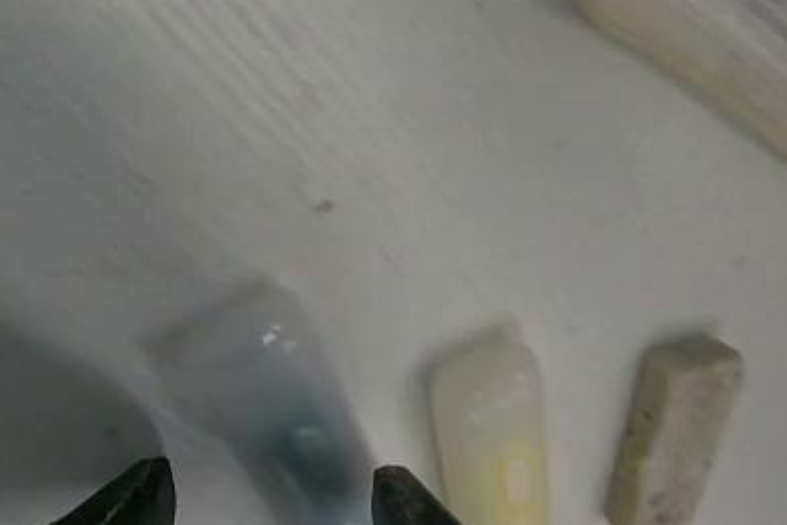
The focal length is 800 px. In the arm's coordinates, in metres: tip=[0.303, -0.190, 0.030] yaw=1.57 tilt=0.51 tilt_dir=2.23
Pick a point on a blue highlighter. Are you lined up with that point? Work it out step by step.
Blue highlighter: at (272, 406)
Spot straight below the gripper: (241, 429)
Error right in the image ≈ 0.006 m
Error up in the image ≈ 0.004 m
Image right, in the arm's axes = (cos(yaw), sin(yaw)) = (cos(1.57), sin(1.57)) = (0.001, 1.000)
Image up, in the arm's axes = (-sin(yaw), cos(yaw)) = (-1.000, 0.001)
Move = error right × image right + error up × image up = 0.006 × (0.001, 1.000) + 0.004 × (-1.000, 0.001) = (-0.004, 0.006) m
Target = tip + move = (0.303, -0.190) + (-0.004, 0.006) = (0.299, -0.184) m
Length of the move = √((-0.004)² + 0.006²) = 0.007 m
Lined up (within 0.02 m)? 0.007 < 0.02, so yes
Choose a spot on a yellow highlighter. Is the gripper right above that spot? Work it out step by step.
Yellow highlighter: at (495, 446)
Spot straight below the gripper: (241, 429)
Error right in the image ≈ 0.058 m
Error up in the image ≈ -0.017 m
Image right, in the arm's axes = (cos(yaw), sin(yaw)) = (cos(1.57), sin(1.57)) = (0.001, 1.000)
Image up, in the arm's axes = (-sin(yaw), cos(yaw)) = (-1.000, 0.001)
Move = error right × image right + error up × image up = 0.058 × (0.001, 1.000) + (-0.017) × (-1.000, 0.001) = (0.017, 0.058) m
Target = tip + move = (0.303, -0.190) + (0.017, 0.058) = (0.320, -0.132) m
Length of the move = √(0.017² + 0.058²) = 0.060 m
Lined up (within 0.02 m)? 0.060 ≥ 0.02, so no
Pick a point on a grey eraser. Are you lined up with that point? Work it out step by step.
Grey eraser: at (674, 436)
Spot straight below the gripper: (241, 429)
Error right in the image ≈ 0.109 m
Error up in the image ≈ -0.026 m
Image right, in the arm's axes = (cos(yaw), sin(yaw)) = (cos(1.57), sin(1.57)) = (0.001, 1.000)
Image up, in the arm's axes = (-sin(yaw), cos(yaw)) = (-1.000, 0.001)
Move = error right × image right + error up × image up = 0.109 × (0.001, 1.000) + (-0.026) × (-1.000, 0.001) = (0.026, 0.109) m
Target = tip + move = (0.303, -0.190) + (0.026, 0.109) = (0.329, -0.081) m
Length of the move = √(0.026² + 0.109²) = 0.112 m
Lined up (within 0.02 m)? 0.112 ≥ 0.02, so no
